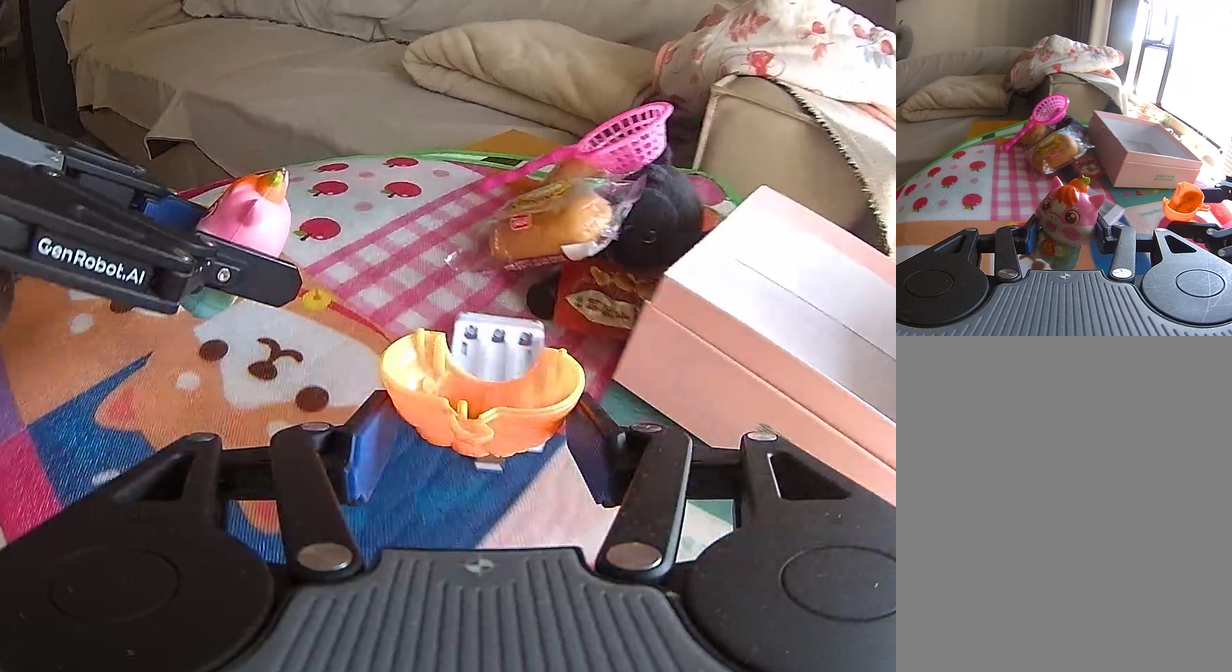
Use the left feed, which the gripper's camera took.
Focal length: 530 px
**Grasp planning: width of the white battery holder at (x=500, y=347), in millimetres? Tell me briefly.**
Something like 22 mm.

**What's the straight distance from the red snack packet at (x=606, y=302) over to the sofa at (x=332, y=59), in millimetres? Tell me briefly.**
Somewhere around 1013 mm.

